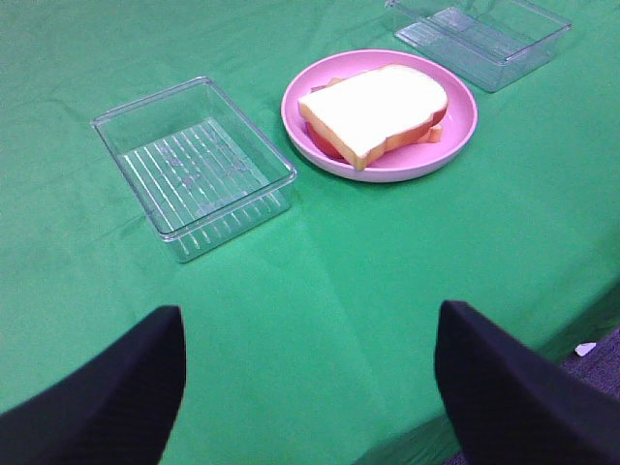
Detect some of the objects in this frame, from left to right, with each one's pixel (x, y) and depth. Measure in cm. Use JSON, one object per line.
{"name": "clear plastic basket", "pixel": [203, 175], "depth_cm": 50.4}
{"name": "sandwich", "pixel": [361, 117], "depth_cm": 49.4}
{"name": "pink plate", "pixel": [460, 121], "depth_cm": 52.7}
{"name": "clear plastic basket", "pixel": [491, 44], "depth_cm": 64.8}

